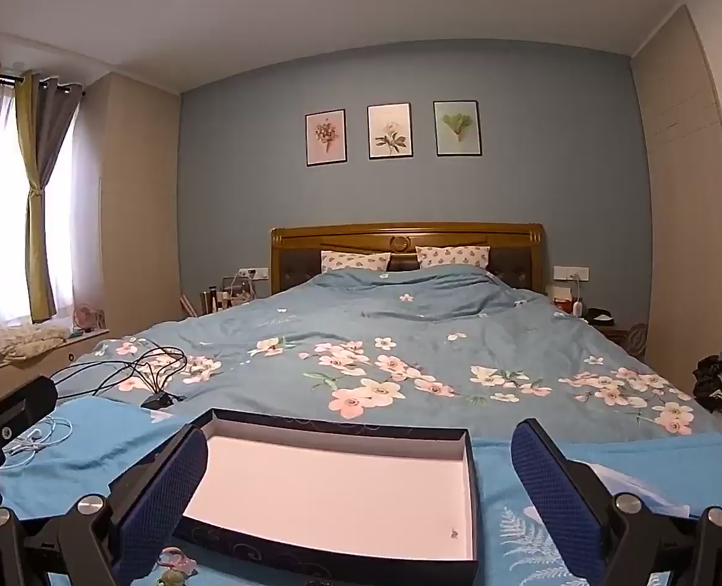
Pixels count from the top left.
Q: please estimate depth for the surface at (244, 568)
Round it.
A: Approximately 0.2 m
Q: From the camera's point of view, is the surface at (494, 245) or the surface at (309, 569) farther away?
A: The surface at (494, 245)
Q: Depth-wise, the surface at (585, 141) or the surface at (54, 353): which comes first?
A: The surface at (54, 353)
Q: Depth reading at the surface at (94, 101)? Round it.
A: Approximately 2.0 m
